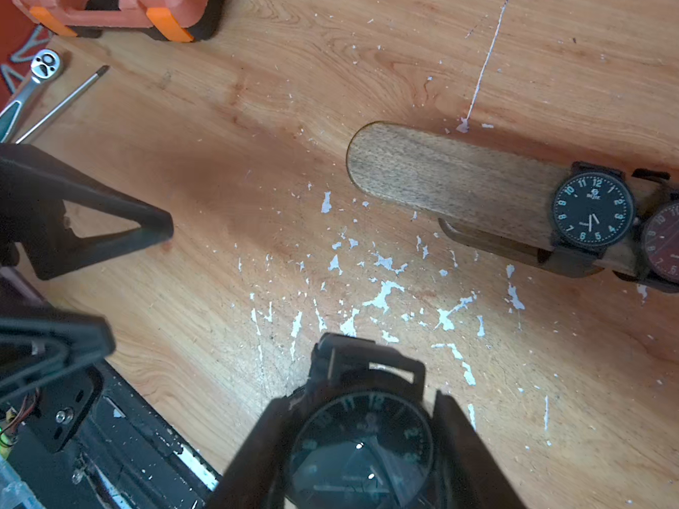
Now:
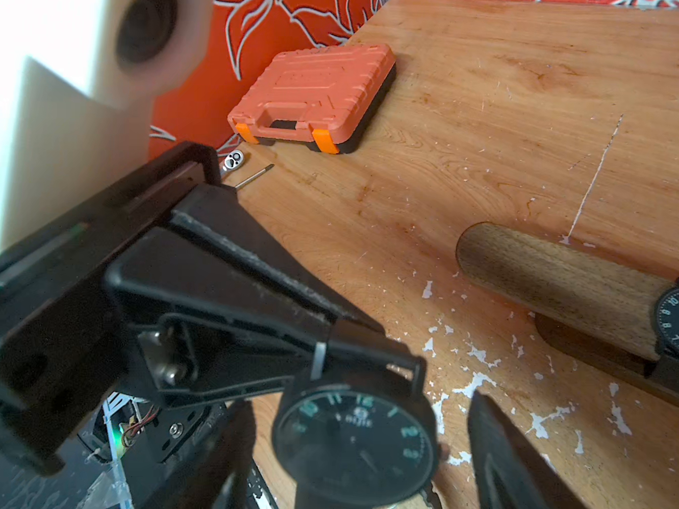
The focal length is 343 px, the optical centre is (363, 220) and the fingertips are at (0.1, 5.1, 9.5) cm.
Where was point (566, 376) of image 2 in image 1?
[468, 267]
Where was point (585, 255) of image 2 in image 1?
[484, 149]
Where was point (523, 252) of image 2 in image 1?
[419, 154]
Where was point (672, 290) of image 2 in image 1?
[569, 179]
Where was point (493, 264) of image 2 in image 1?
[388, 174]
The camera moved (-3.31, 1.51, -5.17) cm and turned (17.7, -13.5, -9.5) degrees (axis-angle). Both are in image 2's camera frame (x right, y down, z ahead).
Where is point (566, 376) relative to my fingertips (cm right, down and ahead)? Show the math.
Match in image 1: (468, 267)
Lens distortion: small, but non-square pixels can throw off triangulation
Depth by eye ≈ 27.9 cm
Right of the camera ≈ 16.5 cm
Down from the camera ≈ 11.8 cm
Offset = (right, down, depth) − fingertips = (16.5, 11.8, 27.9) − (0.1, 5.1, 9.5) = (16.4, 6.7, 18.4) cm
Between the fingers? no
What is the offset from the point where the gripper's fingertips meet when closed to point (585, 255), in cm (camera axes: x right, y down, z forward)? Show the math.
Match in image 1: (484, 149)
Lens distortion: small, but non-square pixels can throw off triangulation
Depth by eye ≈ 23.8 cm
Right of the camera = (x − centre x) × depth / focal length = (585 − 363) × 23.8 / 343 = 15.4 cm
Down from the camera = (y − centre y) × depth / focal length = (255 − 220) × 23.8 / 343 = 2.4 cm
Offset = (right, down, depth) − fingertips = (15.4, 2.4, 23.8) − (0.1, 5.1, 9.5) = (15.3, -2.7, 14.3) cm
Between the fingers? no
